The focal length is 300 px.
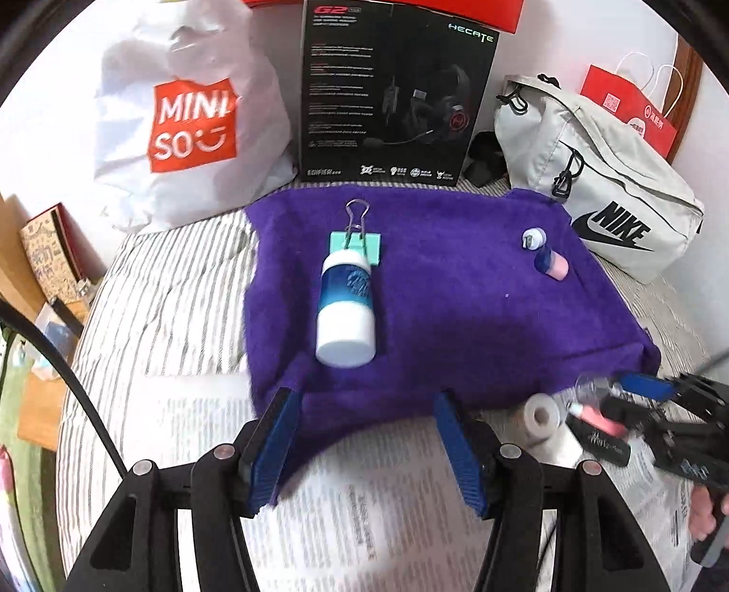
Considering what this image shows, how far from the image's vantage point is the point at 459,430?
84 mm

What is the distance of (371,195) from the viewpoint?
0.275m

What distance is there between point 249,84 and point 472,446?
271 millimetres

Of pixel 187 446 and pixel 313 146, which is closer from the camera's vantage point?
pixel 187 446

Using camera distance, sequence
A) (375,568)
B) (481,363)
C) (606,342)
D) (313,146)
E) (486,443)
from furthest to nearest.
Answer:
(313,146), (606,342), (481,363), (375,568), (486,443)

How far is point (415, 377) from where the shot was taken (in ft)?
0.613

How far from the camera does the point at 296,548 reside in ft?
0.374

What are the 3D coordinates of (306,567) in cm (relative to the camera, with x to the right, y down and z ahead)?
(-3.2, 14.7, 10.6)

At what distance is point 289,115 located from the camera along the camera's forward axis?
28.1cm

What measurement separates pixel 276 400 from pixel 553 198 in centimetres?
37.3

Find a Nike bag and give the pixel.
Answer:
(606, 187)

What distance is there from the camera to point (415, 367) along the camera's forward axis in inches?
7.54

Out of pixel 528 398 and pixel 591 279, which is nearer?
pixel 528 398

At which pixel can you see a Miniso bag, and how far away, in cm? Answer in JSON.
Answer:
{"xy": [189, 111], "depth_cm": 17.6}

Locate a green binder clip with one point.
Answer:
(356,245)

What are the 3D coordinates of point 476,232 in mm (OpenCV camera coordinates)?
(121, -71, 298)

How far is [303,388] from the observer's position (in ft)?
0.474

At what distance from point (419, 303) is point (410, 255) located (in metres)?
0.056

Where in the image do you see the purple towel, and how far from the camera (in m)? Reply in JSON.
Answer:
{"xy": [467, 312], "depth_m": 0.228}

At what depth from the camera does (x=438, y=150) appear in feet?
1.085

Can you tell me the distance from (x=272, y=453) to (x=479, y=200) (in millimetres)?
306

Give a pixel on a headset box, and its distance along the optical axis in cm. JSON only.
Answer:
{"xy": [395, 89], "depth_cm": 26.3}
